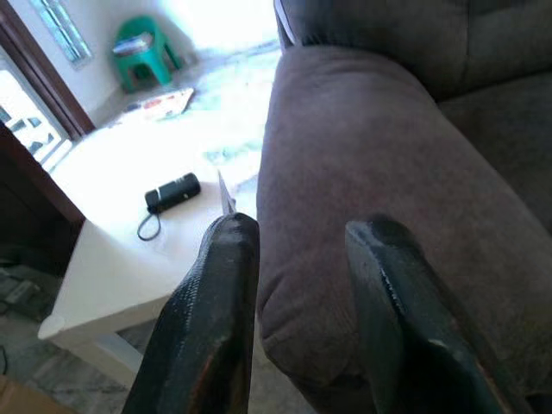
Estimate how far from the lens point (27, 310) is.
=> I'd estimate 1.077 m.
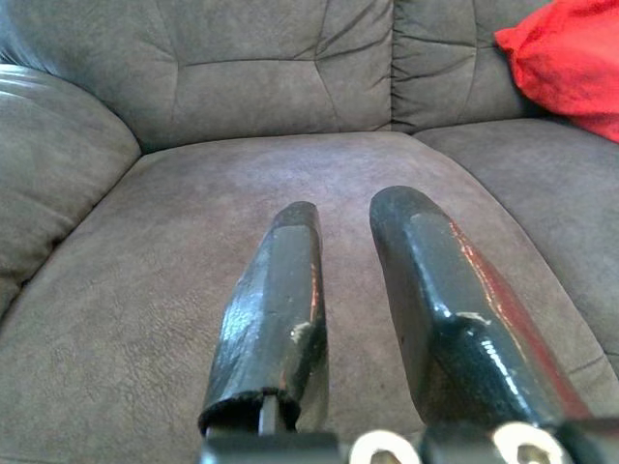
Estimate how far from the lens point (195, 371) is.
=> I'd estimate 0.269 m.
